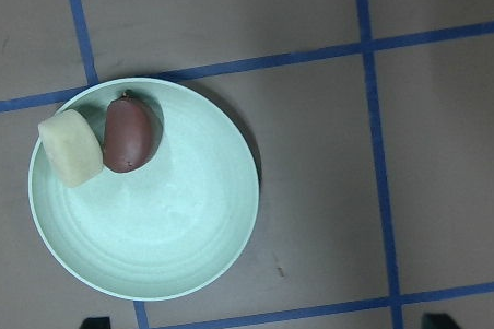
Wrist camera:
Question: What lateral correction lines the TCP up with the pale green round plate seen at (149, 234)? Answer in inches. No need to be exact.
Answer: Left by 3 inches

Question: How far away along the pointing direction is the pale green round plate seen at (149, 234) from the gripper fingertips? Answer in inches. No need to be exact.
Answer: 12 inches

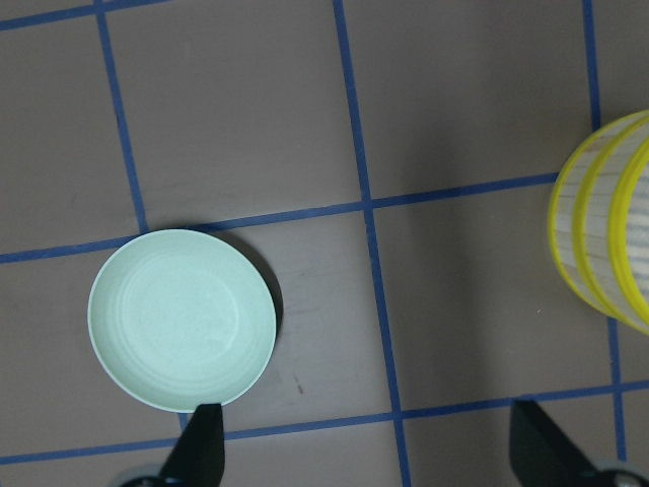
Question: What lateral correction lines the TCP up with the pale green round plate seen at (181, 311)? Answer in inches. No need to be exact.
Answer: Left by 7 inches

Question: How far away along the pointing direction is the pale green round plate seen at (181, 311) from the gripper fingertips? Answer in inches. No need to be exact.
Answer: 14 inches

